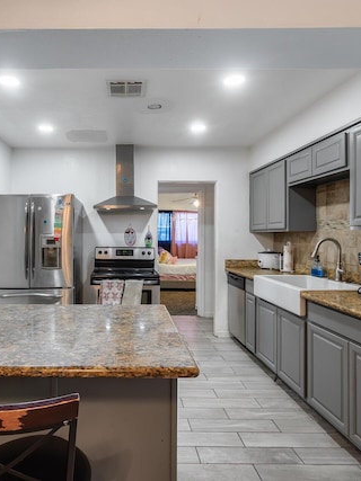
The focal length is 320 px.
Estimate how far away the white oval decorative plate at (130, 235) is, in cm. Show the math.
Edges: (130, 225), (130, 246)
Actual size ≈ 29.2 cm
Size in the image = 246 - 225 = 21 px
Distance from the camera = focal length * actual size / size in the image = 320 * 29.2 / 21 = 445.0 cm
